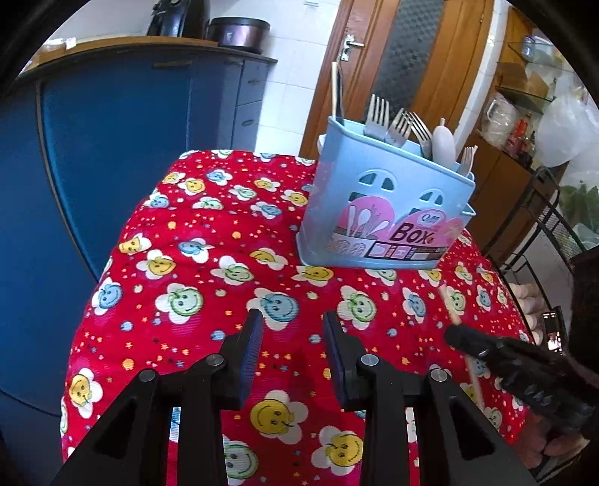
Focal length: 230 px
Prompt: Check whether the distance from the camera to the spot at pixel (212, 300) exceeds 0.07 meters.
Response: Yes

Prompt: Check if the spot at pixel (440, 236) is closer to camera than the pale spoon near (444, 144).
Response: No

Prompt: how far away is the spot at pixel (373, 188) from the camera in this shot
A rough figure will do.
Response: 17 centimeters

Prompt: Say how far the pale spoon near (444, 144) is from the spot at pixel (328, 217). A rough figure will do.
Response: 14 centimeters

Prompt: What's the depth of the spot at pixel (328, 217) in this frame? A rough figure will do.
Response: 19 centimeters

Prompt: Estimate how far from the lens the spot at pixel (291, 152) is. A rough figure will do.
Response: 138 centimeters

